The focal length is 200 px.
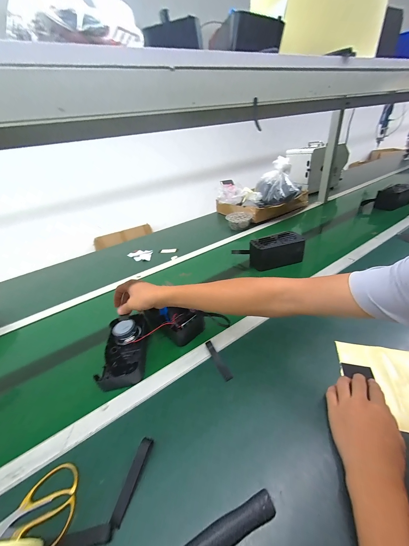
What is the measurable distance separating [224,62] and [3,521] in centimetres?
69.0

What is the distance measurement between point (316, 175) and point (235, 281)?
127.4cm

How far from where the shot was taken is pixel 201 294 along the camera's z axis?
403 mm

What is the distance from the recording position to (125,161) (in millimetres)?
1967

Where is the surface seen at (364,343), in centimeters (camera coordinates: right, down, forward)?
(34.0, 15.0, 43.1)

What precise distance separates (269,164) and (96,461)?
281.0 cm

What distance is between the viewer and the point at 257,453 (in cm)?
31.1

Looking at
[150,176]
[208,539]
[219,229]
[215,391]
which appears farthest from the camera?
[150,176]

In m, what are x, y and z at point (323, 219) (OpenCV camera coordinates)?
(0.595, -0.270, 1.022)

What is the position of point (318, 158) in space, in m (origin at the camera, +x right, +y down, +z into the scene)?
(0.689, -0.692, 1.232)

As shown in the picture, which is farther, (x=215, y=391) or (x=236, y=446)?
(x=215, y=391)

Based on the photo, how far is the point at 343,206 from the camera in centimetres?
171.9

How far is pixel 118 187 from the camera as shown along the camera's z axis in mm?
2212

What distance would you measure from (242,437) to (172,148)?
6.810ft

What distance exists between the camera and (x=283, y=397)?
1.239 feet

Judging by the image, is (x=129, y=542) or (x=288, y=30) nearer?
(x=129, y=542)

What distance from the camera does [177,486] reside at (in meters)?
0.29

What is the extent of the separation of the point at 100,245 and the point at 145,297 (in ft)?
6.70

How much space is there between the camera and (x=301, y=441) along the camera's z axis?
320mm

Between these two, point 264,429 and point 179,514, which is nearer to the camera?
point 179,514

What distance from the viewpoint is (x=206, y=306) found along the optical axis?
0.41 meters

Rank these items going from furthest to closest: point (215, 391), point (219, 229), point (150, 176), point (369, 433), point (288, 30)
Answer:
point (150, 176), point (219, 229), point (288, 30), point (215, 391), point (369, 433)

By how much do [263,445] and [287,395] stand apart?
0.10m
